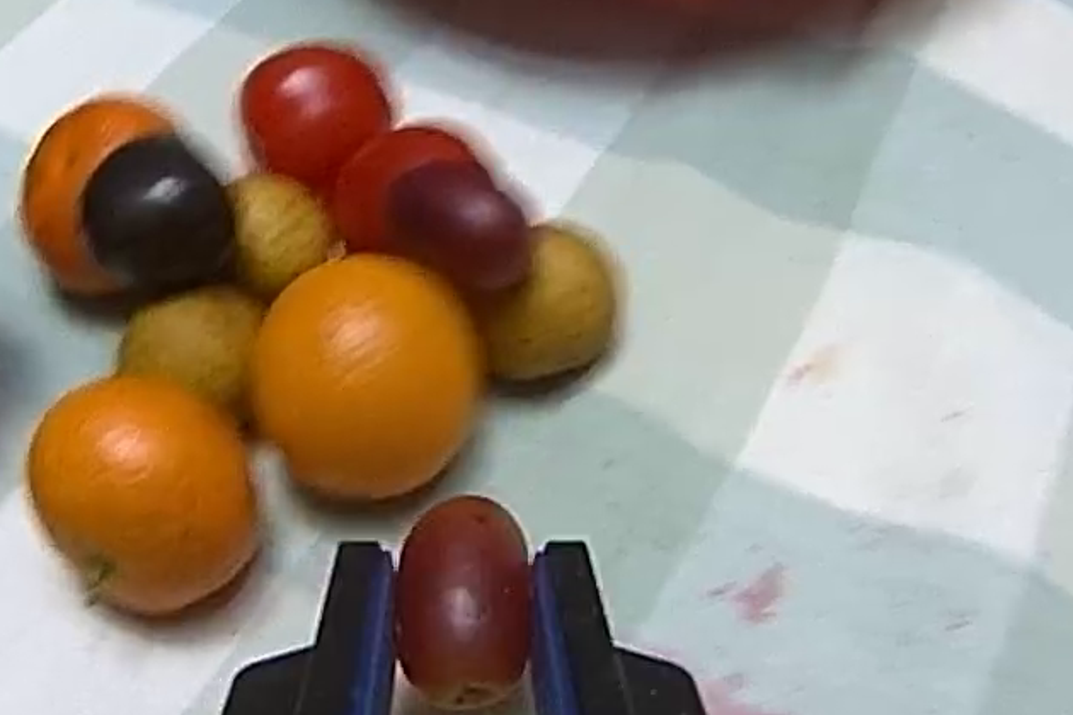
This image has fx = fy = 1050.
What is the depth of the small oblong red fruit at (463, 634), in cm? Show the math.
Real span ≈ 2.5 cm
Endpoints: (463, 496), (463, 709)
Span in pixels = 709 - 496 = 213 px
Depth = focal length · real span / span in pixels = 1050 · 2.5 / 213 = 12.3 cm
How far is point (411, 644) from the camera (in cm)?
11.4
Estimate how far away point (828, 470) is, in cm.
16.2
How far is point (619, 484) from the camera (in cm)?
16.6
